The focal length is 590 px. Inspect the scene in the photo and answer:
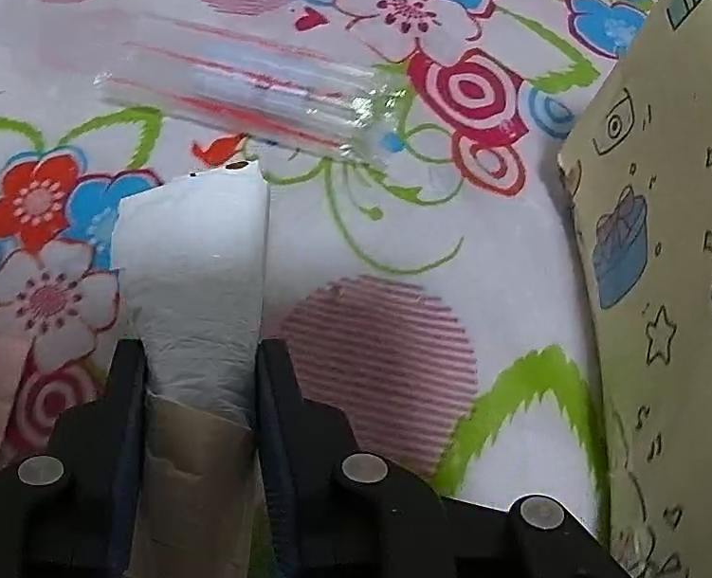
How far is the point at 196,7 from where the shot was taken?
0.223 m

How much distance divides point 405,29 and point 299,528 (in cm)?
21.5

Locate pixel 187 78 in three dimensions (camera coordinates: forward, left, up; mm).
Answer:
(186, 56, 73)

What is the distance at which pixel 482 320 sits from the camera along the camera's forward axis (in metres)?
0.169

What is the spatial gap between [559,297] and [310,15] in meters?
0.153

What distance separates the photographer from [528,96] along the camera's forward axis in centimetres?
22.4

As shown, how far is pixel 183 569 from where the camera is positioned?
9.8 cm

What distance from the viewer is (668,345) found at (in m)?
0.125

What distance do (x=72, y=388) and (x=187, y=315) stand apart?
52mm

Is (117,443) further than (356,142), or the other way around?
(356,142)

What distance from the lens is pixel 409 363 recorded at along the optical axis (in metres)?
0.158

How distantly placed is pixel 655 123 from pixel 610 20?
0.182 metres

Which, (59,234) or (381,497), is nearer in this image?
(381,497)

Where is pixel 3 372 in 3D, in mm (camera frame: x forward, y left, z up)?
(133, 91, -25)

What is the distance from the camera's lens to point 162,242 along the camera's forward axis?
0.379ft

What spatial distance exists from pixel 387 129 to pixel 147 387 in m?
0.132

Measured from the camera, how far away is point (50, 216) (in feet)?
0.530

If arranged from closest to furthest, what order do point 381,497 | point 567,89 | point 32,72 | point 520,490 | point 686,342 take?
point 381,497 < point 686,342 < point 520,490 < point 32,72 < point 567,89

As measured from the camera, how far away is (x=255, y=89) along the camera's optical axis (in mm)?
182

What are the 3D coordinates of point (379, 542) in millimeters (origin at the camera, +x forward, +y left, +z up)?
(71, -5, -33)

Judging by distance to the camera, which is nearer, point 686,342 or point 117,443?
point 117,443

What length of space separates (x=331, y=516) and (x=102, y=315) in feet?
0.328

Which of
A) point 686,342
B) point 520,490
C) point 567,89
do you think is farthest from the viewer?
point 567,89
